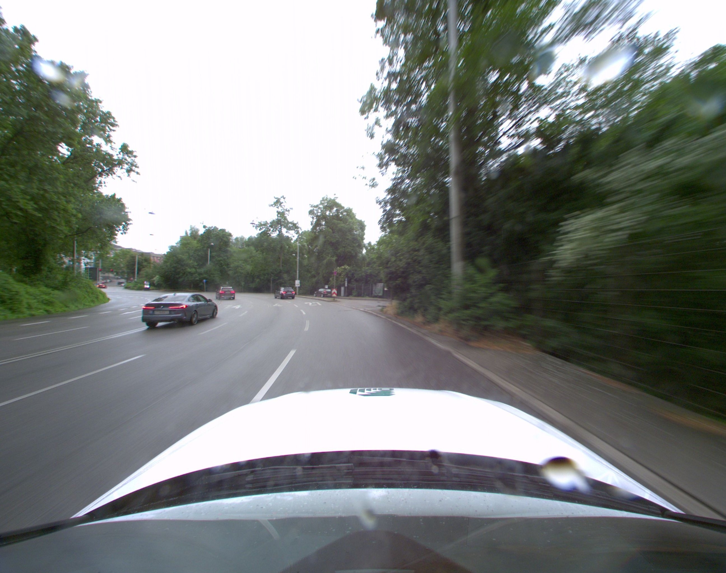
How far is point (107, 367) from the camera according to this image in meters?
5.65

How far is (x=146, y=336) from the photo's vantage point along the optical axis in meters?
9.61

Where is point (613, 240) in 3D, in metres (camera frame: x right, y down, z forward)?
(3.51, -0.63, 3.88)

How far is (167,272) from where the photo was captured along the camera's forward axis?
68984 mm

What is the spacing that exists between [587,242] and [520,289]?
12.1 ft

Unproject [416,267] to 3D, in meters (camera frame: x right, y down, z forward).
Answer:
(2.07, -0.74, 11.62)

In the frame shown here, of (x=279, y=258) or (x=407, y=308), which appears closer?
(x=407, y=308)

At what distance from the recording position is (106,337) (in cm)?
939

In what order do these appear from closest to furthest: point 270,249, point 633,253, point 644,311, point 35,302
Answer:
point 633,253 → point 644,311 → point 35,302 → point 270,249

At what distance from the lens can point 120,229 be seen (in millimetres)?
27886

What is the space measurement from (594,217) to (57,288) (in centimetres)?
3684

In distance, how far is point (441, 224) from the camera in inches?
485

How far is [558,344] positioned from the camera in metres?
5.71

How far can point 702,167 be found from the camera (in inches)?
129

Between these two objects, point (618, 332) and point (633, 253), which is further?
point (618, 332)

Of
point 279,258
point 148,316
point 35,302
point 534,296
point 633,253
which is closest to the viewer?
point 633,253

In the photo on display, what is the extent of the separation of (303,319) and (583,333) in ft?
34.5

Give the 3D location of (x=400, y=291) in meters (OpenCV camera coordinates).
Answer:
(1.59, 0.34, 13.29)

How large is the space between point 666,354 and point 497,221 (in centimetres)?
493

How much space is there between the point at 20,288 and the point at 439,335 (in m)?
27.1

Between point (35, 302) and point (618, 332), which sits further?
point (35, 302)

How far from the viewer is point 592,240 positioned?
4.20 metres

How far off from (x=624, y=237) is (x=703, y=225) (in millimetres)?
1051
